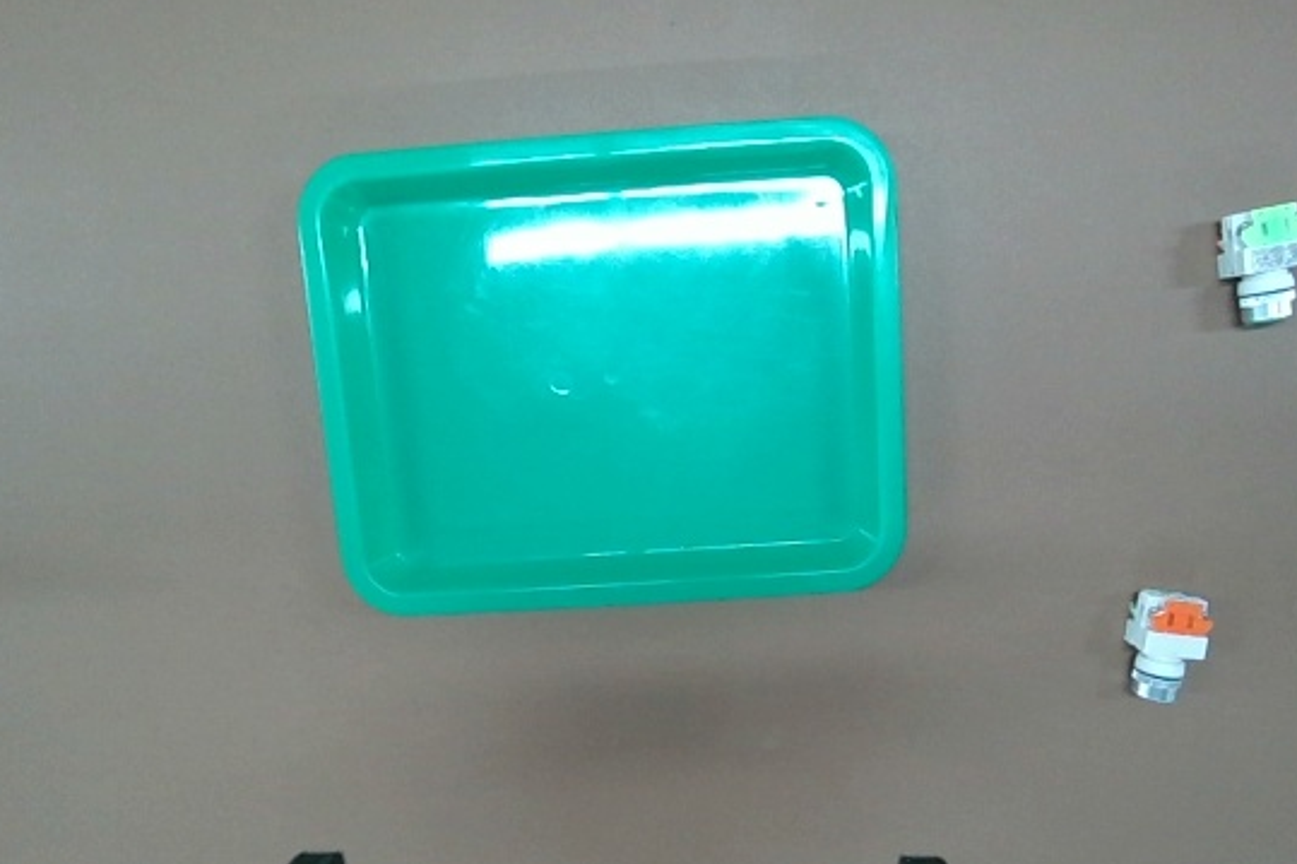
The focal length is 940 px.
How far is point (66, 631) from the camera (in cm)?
59.6
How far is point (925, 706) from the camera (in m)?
0.587
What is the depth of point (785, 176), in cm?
53.3
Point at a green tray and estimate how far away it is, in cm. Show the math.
Pixel: (609, 352)
Edges: (322, 390), (898, 349)
Size in the image = sqrt((898 - 322)**2 + (390 - 349)**2) = 577 px
Real size ~ 32.9 cm
Depth = focal length * real size / size in the image = 940 * 32.9 / 577 = 53.6 cm
